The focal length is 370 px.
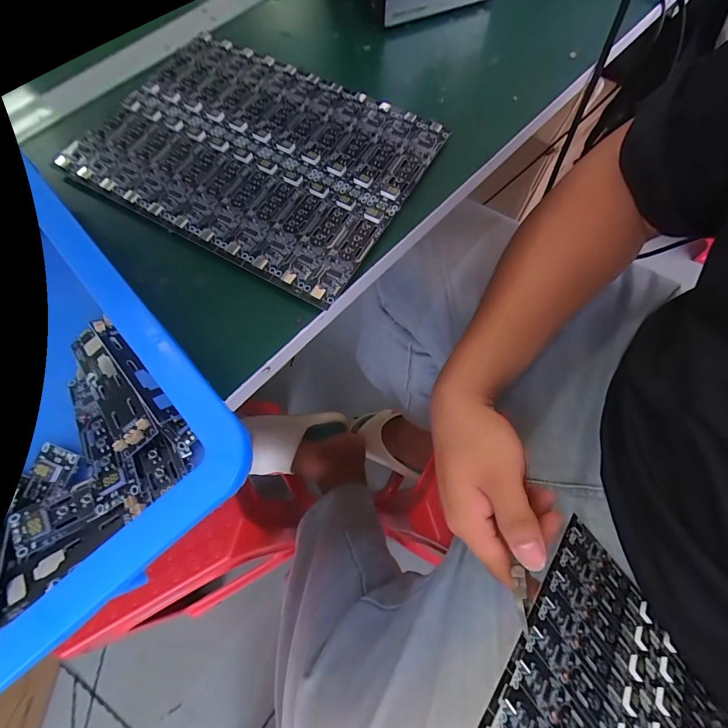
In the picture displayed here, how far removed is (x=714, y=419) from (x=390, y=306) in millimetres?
314

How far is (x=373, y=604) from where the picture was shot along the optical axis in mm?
406

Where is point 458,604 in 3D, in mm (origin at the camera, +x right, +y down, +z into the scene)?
(87, 222, 342)

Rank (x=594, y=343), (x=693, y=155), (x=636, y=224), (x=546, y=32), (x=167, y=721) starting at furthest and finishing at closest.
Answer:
(x=167, y=721) → (x=546, y=32) → (x=594, y=343) → (x=636, y=224) → (x=693, y=155)

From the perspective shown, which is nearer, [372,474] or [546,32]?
[546,32]

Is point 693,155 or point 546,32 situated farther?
point 546,32

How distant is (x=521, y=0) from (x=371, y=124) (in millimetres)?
257

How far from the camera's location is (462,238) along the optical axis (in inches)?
15.07

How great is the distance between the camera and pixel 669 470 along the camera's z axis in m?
0.244

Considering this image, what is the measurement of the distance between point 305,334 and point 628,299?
336 millimetres

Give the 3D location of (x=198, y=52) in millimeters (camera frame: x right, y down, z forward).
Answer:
(-150, -282, 334)

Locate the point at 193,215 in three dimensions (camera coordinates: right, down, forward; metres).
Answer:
(-0.125, -0.109, 0.271)

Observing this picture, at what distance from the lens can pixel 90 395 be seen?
0.219 metres

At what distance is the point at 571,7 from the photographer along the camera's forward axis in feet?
1.325

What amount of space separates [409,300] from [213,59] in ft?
0.956

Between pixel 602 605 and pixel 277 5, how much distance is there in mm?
591

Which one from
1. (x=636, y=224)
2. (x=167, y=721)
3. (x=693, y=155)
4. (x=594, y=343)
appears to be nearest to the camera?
(x=693, y=155)

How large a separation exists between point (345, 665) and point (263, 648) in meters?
0.639

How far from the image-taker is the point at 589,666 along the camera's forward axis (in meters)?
0.238

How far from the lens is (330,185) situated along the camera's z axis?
0.923 ft

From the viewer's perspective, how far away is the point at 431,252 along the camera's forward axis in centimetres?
38.4

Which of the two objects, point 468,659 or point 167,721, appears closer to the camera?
point 468,659

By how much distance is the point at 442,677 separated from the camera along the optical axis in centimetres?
31.9
